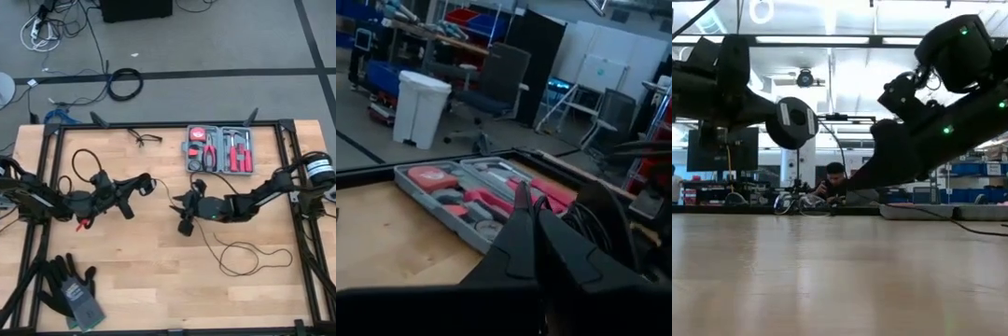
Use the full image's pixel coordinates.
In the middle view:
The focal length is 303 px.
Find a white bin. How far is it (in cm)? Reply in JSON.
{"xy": [422, 108], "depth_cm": 259.0}
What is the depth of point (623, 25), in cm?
427.8
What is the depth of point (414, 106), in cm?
257.8
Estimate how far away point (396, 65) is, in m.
3.276
